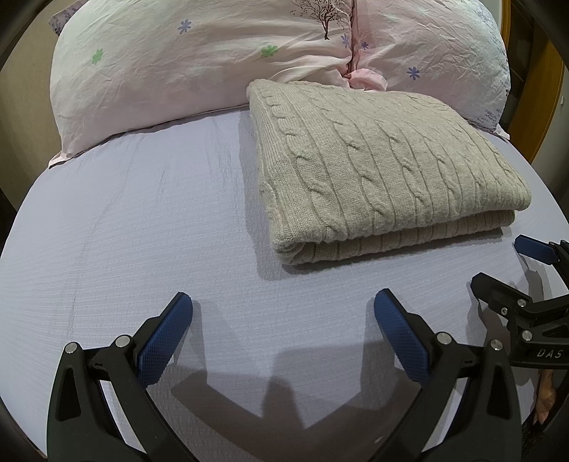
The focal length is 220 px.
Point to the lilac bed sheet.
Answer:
[142,231]

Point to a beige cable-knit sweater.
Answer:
[377,167]

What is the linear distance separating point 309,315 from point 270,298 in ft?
0.107

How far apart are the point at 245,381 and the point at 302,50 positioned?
0.484m

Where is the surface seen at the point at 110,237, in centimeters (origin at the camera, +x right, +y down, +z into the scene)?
(-20.1, -0.1, 20.1)

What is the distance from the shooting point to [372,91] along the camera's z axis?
0.372 meters

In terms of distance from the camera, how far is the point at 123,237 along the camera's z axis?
201 millimetres

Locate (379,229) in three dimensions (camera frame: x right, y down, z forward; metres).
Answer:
(0.072, -0.007, 0.152)

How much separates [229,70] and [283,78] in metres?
0.100

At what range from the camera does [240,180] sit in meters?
0.247

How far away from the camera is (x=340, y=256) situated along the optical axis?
6.77 inches

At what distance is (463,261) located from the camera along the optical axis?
176 mm

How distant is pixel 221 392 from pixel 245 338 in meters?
0.045

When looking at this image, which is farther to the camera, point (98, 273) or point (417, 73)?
point (417, 73)

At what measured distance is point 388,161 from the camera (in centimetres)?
14.8

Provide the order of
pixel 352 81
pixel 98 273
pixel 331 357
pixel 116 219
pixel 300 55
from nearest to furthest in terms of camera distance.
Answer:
pixel 331 357 → pixel 98 273 → pixel 116 219 → pixel 300 55 → pixel 352 81

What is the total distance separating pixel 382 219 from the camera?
0.481ft

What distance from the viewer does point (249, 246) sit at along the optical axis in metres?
0.194

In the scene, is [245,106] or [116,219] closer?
[116,219]
